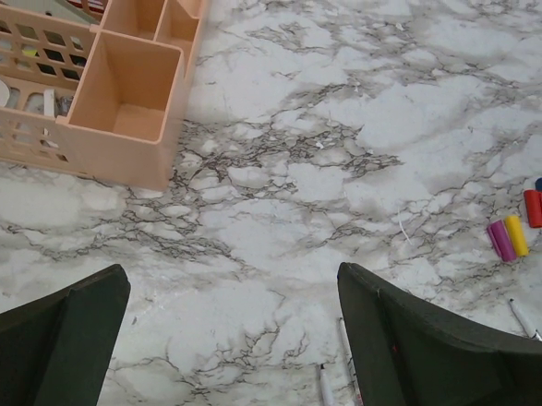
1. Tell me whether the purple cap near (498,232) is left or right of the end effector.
right
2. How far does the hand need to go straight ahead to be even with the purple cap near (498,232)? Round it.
~6 inches
